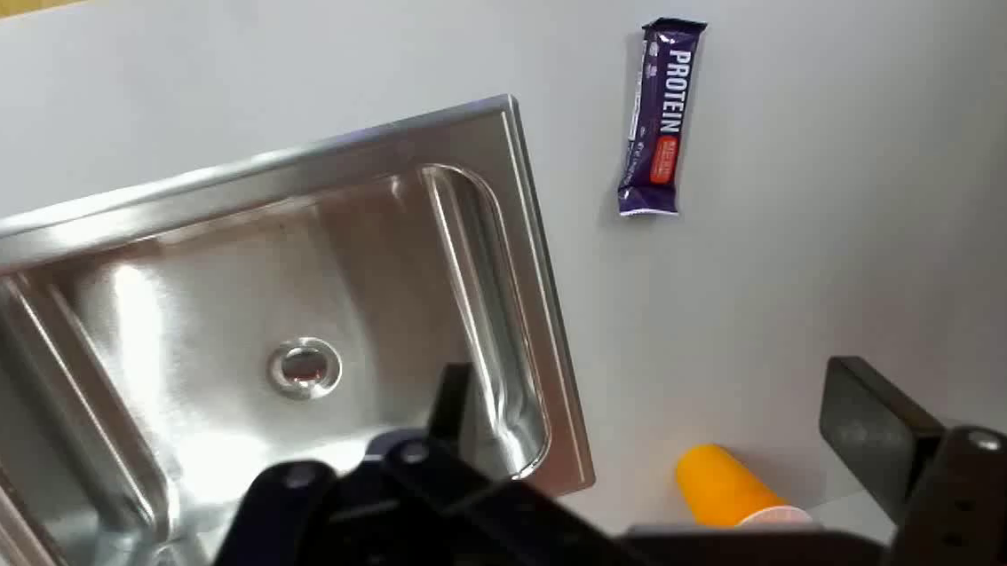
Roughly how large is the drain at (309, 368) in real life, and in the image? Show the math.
Actual size: about 6.3 cm
Opposite edges: (268, 368), (340, 368)
Apparent size = 340 - 268 = 72 px
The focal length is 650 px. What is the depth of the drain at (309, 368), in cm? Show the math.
Distance = focal length * actual size / apparent size = 650 * 6.3 / 72 = 56.9 cm
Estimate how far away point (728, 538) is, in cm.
9.5
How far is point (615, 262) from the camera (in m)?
0.545
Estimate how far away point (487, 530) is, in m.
0.089
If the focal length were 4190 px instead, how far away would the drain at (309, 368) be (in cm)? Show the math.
Distance = focal length * actual size / apparent size = 4190 * 6.3 / 72 = 366.6 cm
